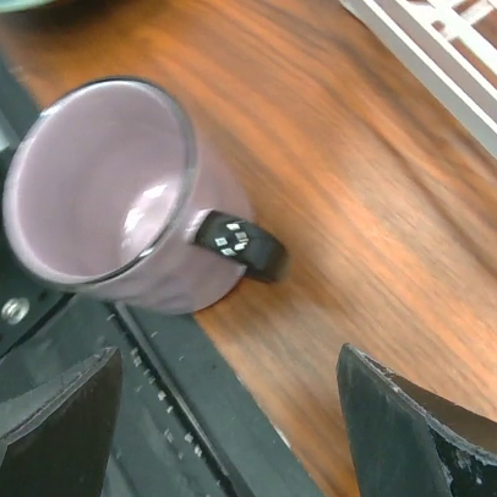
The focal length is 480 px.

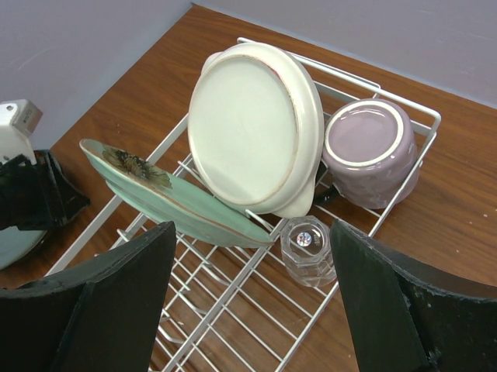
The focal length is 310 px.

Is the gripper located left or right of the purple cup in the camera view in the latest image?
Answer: Left
